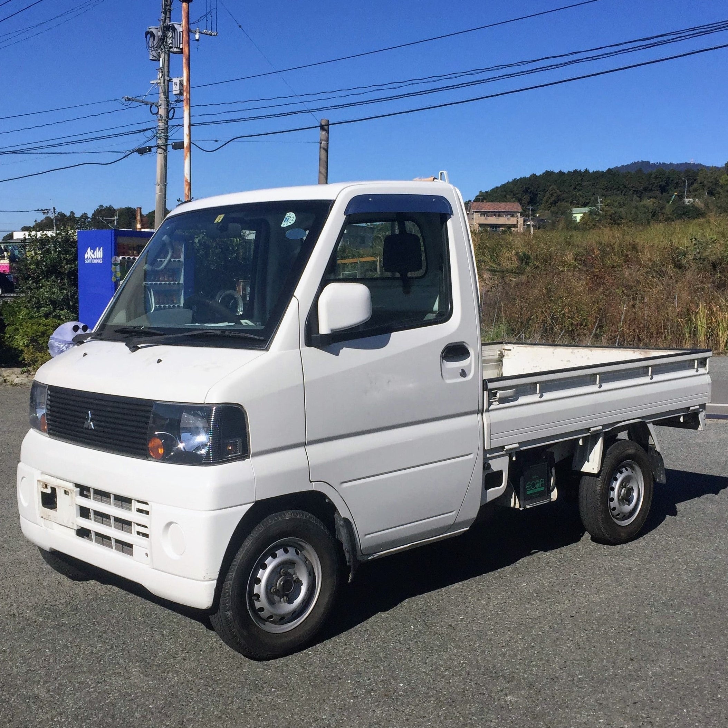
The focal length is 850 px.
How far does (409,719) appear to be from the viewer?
141 inches

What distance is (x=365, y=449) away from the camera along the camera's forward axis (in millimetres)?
4289

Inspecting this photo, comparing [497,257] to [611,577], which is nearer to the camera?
[611,577]

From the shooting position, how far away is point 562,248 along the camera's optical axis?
2598cm

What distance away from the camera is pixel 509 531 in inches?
251

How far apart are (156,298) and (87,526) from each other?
1358 mm

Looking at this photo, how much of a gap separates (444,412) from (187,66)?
2143 cm

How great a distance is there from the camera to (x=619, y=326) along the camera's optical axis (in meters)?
18.6

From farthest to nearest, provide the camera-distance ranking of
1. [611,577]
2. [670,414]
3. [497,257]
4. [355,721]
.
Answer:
[497,257], [670,414], [611,577], [355,721]

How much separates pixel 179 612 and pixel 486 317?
14996mm

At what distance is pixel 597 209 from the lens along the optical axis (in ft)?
134

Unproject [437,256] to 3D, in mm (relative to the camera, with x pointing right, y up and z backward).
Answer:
(416, 612, -4816)

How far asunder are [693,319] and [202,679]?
56.5 feet

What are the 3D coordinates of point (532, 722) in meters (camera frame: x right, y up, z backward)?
(0.71, -1.51, -3.58)

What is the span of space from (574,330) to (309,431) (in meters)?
15.3

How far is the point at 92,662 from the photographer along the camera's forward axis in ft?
13.4

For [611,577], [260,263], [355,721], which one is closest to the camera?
[355,721]

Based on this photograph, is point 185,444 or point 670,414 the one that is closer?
point 185,444

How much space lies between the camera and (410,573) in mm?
5438

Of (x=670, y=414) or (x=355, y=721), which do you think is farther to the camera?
(x=670, y=414)

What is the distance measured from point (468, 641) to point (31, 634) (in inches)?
88.9

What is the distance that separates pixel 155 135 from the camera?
93.5 feet

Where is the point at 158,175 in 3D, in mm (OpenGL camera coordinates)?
(-6439, 5909, -26594)
